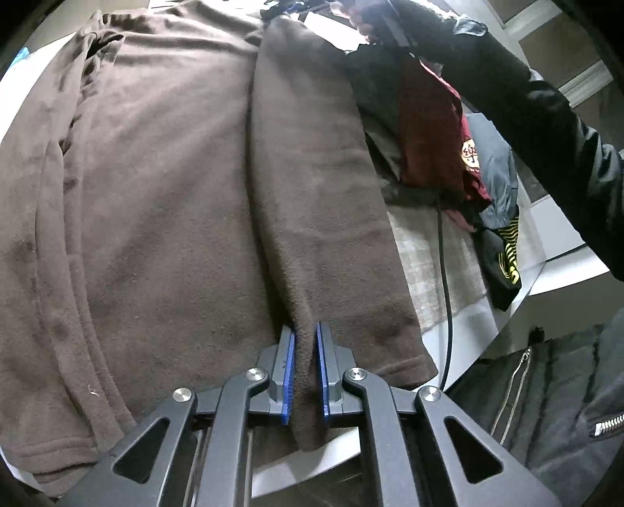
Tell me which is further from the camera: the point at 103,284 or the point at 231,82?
the point at 231,82

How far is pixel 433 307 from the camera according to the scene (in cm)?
19.5

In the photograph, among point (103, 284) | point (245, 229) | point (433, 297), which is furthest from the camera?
point (433, 297)

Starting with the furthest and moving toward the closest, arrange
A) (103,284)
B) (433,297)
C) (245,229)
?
(433,297)
(245,229)
(103,284)

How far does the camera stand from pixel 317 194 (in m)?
0.15

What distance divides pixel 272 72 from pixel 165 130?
0.374ft

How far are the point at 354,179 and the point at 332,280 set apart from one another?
0.266ft

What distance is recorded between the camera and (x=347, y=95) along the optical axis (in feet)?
0.61

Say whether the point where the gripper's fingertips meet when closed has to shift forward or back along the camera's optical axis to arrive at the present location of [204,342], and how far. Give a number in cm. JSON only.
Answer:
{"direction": "back", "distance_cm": 2.7}

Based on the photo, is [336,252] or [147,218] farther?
[336,252]

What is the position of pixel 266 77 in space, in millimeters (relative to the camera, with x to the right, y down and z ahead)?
(-38, -163, 161)

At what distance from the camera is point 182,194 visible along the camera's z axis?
117mm

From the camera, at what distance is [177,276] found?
0.346 ft

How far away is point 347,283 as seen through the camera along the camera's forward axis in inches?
5.50

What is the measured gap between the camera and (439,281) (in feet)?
0.69

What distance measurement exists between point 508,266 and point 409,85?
0.27m

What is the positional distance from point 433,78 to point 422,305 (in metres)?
0.23

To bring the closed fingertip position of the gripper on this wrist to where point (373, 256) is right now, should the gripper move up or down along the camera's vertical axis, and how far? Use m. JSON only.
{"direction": "up", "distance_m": 0.039}

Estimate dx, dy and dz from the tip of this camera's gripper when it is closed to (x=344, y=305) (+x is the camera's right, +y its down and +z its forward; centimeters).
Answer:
(2.0, -1.1, 0.4)

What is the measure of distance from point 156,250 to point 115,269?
0.03m

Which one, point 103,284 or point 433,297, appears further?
point 433,297

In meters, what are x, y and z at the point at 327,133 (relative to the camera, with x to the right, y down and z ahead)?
(0.014, -0.102, 0.169)

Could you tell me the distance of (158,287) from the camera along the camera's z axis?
9.9cm

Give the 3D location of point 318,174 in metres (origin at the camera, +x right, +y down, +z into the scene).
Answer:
(0.006, -0.060, 0.156)

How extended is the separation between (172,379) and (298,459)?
88mm

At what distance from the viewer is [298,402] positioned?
0.10 m

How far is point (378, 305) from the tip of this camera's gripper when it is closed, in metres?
0.04
